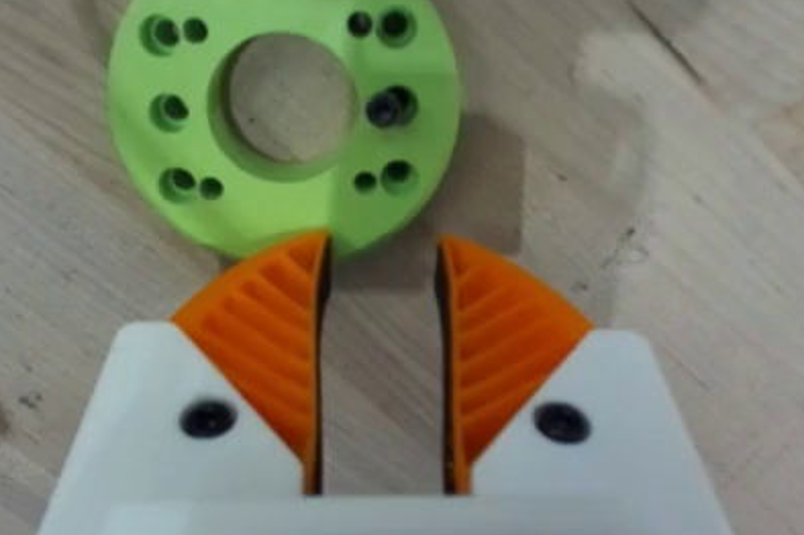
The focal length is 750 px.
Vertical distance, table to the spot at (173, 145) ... 2.0cm
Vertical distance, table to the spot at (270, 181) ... 2.0cm
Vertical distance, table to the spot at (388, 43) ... 1.8cm
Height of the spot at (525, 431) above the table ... 11.2cm
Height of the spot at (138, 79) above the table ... 2.0cm
